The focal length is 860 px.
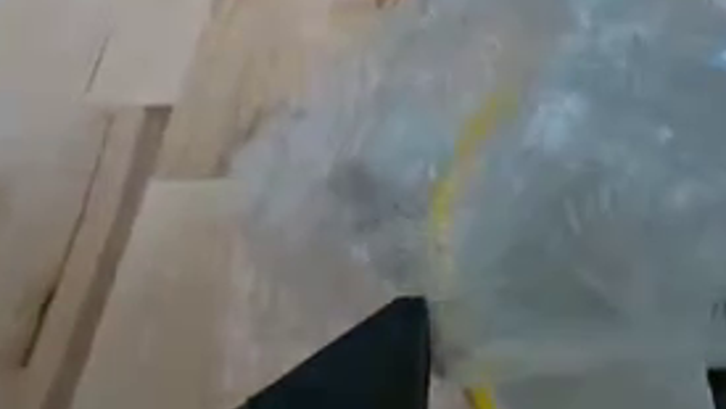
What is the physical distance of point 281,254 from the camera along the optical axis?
248 mm

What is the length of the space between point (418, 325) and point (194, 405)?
0.471ft

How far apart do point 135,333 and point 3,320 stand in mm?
39

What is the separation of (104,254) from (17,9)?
12.6 cm

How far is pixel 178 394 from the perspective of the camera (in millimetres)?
230

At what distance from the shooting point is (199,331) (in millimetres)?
241

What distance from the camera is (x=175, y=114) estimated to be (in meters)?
0.289

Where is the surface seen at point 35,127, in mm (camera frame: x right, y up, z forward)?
(-104, 25, 298)

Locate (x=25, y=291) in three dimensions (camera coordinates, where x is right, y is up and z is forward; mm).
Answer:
(-93, -24, 259)

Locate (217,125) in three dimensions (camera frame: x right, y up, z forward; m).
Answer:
(-0.045, 0.025, 0.283)

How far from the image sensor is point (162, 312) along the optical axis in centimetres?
24.6

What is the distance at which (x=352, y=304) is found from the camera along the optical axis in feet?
0.765

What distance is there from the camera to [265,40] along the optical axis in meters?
0.302

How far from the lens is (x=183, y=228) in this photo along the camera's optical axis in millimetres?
261

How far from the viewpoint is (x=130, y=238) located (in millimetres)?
263

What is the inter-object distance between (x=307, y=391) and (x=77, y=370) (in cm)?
17.6

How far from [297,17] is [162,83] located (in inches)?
1.99
